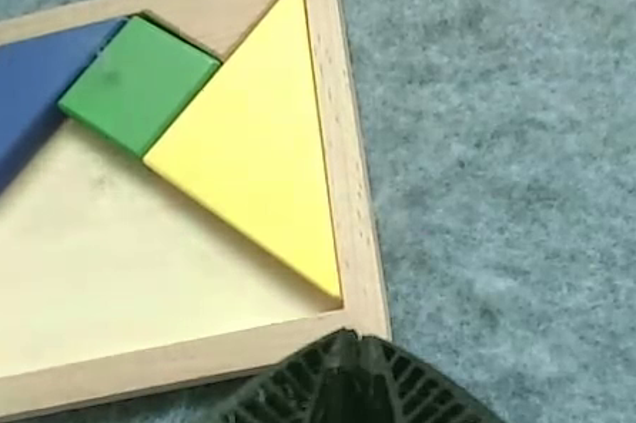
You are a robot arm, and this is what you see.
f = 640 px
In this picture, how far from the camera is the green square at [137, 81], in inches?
Looks like 7.1 in.
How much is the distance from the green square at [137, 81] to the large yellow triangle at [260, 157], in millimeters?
45 mm
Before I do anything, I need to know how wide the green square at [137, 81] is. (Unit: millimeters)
Best guess: 34 mm.
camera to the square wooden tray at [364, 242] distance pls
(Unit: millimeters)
Maybe 155 mm.
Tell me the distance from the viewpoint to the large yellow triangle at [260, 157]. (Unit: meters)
0.167 m or so.
